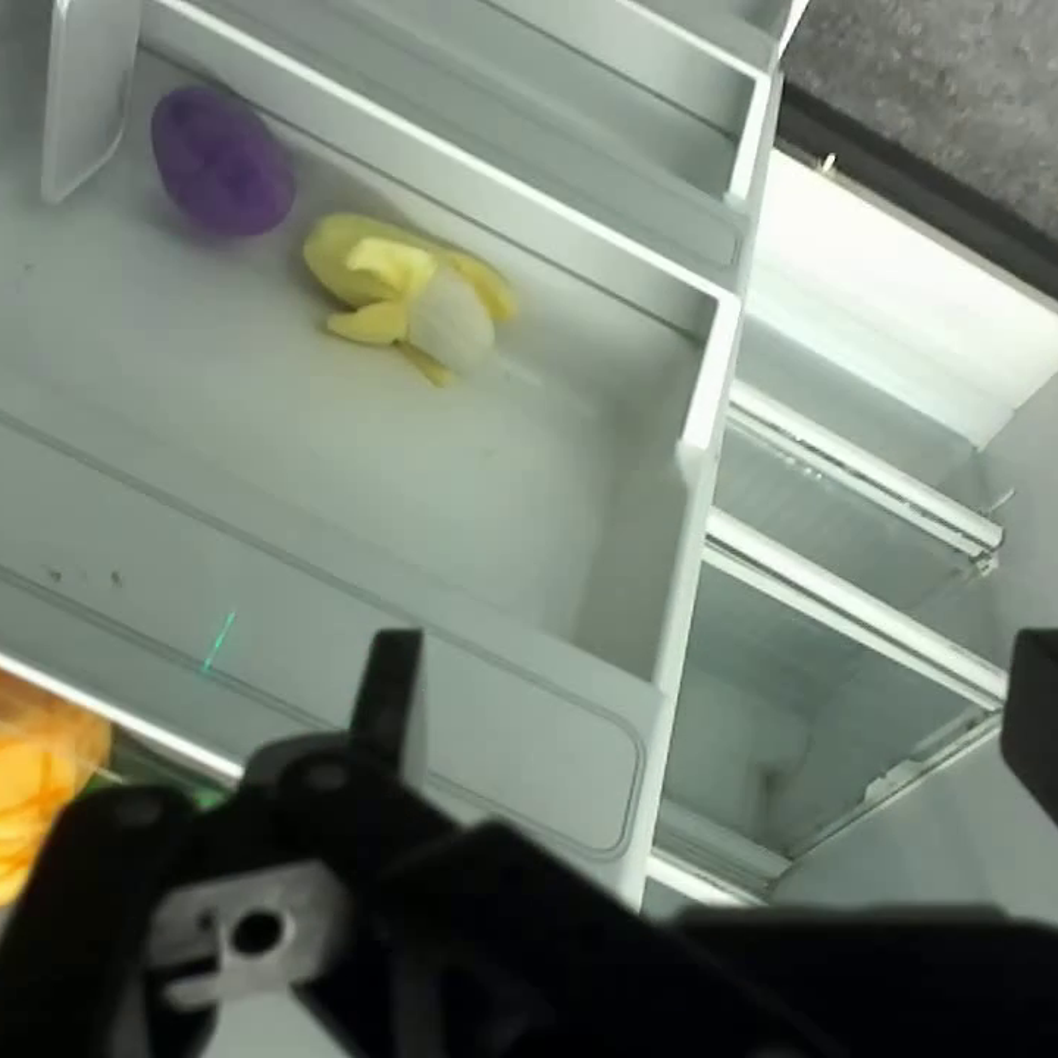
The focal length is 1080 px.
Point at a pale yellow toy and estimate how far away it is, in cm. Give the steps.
Location: (429, 299)
Opposite edges: (305, 246), (494, 340)
Span in pixels = √((494 − 305)² + (340 − 246)²) = 211 px
Real span ≈ 12.3 cm
Distance = focal length × real span / span in pixels = 1080 × 12.3 / 211 = 63.0 cm
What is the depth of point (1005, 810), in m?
0.982
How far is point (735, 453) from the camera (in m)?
1.252
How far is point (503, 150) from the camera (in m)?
0.528
